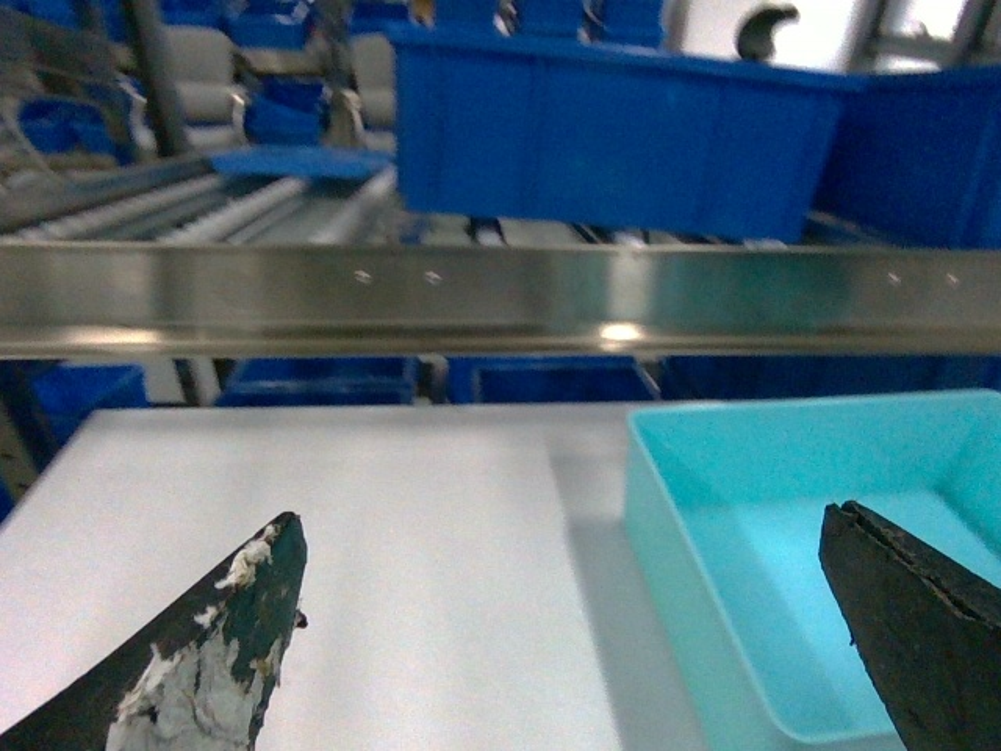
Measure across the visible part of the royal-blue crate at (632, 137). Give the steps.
True span: about 44.1 cm
Edges: (398, 117), (826, 154)
Span in the image = sqrt((826 - 398)^2 + (154 - 117)^2) = 430 px
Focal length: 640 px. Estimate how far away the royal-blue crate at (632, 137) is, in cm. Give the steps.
Distance from the camera = focal length * true span / span in the image = 640 * 44.1 / 430 = 65.6 cm
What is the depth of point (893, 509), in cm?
52.5
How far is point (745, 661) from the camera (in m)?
0.285
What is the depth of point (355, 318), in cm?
50.6
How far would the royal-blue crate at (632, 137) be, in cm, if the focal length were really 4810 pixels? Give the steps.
Distance from the camera = focal length * true span / span in the image = 4810 * 44.1 / 430 = 493.3 cm
